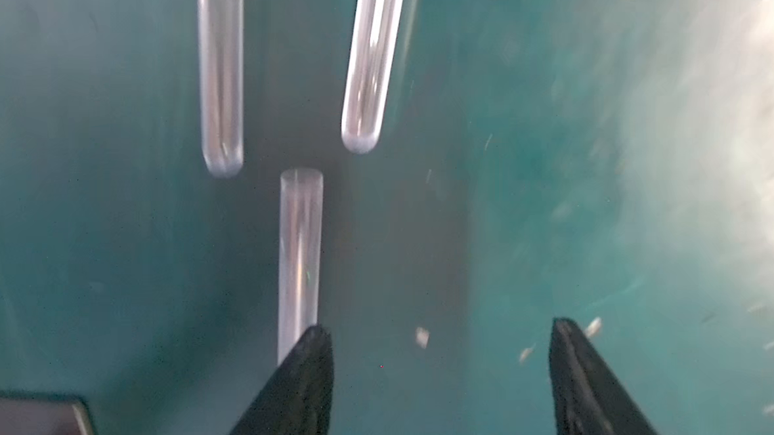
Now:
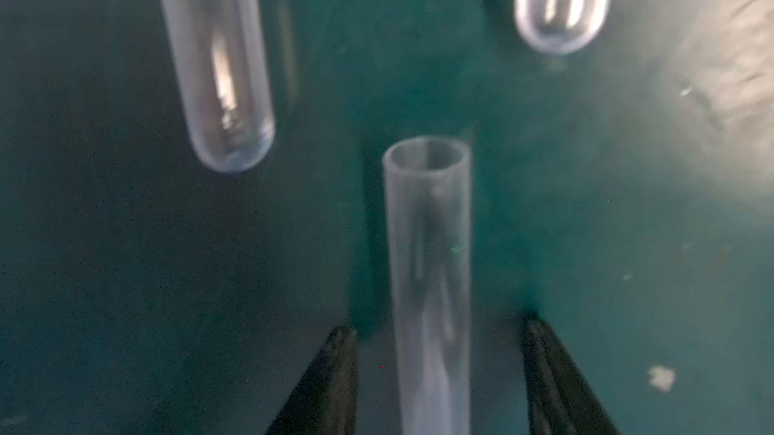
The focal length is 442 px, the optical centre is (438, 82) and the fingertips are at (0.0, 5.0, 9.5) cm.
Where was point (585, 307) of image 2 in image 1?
[379, 284]
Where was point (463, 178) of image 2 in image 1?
[318, 191]
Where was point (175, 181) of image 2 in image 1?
[199, 178]
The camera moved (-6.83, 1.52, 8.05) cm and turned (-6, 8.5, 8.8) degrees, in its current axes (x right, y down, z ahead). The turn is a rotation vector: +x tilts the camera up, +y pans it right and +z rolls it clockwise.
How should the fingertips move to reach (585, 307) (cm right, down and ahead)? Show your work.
In image 1: (379, 284)
Lens distortion: small
Corrected for the turn = (379, 284) rotated by (6, -8.5, -8.8) degrees = (343, 246)
Shift in x = 343 - 585 = -242 px
Pixels from centre = 343 - 438 = -95 px
Depth = (focal length · move right - pixels from centre · move ahead) / shift = (442 · (-6.83) - (-95) · 8.05) / (-242) = (-3018.86 - (-764.75)) / (-242) = -2254.11 / (-242) = 9.3 cm
Right of the camera ≈ 3.1 cm
Down from the camera ≈ 4.4 cm
Offset = (right, down, depth) - fingertips = (3.1, 4.4, 9.3) - (0.0, 5.0, 9.5) = (3.1, -0.6, -0.2) cm
Between the fingers? maybe
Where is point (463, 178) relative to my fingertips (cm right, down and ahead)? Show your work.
In image 1: (318, 191)
Lens distortion: small
Corrected for the turn = (318, 191) rotated by (6, -8.5, -8.8) degrees = (263, 170)
Shift in x = 263 - 463 = -200 px
Pixels from centre = 263 - 438 = -175 px
Depth = (focal length · move right - pixels from centre · move ahead) / shift = (442 · (-6.83) - (-175) · 8.05) / (-200) = (-3018.86 - (-1408.75)) / (-200) = -1610.11 / (-200) = 8.1 cm
Right of the camera ≈ 0.5 cm
Down from the camera ≈ 1.6 cm
Offset = (right, down, depth) - fingertips = (0.5, 1.6, 8.1) - (0.0, 5.0, 9.5) = (0.5, -3.4, -1.4) cm
Between the fingers? no
